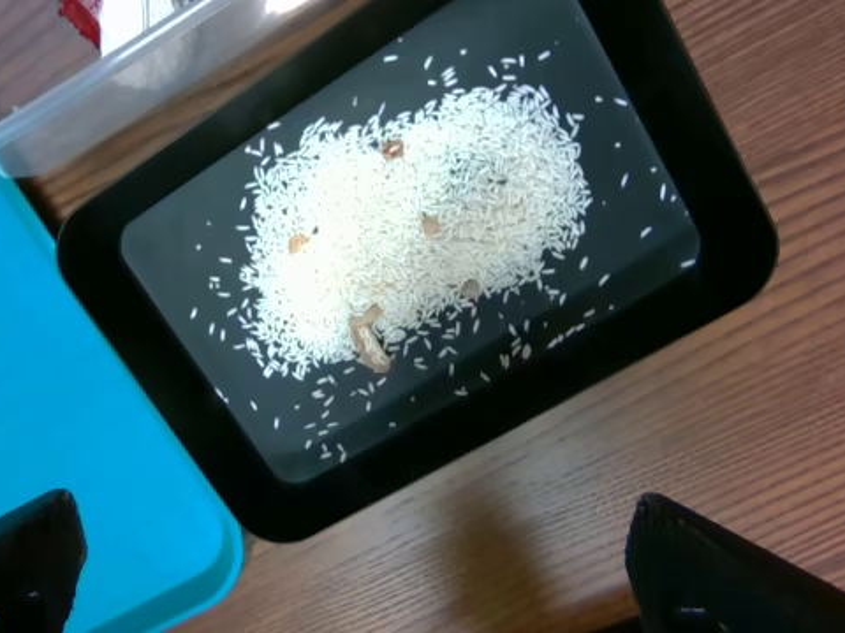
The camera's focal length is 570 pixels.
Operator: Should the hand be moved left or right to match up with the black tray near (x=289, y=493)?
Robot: left
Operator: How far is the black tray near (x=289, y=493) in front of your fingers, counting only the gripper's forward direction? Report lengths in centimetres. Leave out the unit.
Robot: 17.2
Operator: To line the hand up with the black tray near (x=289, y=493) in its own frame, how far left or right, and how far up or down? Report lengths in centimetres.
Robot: left by 3.6 / down by 14.8
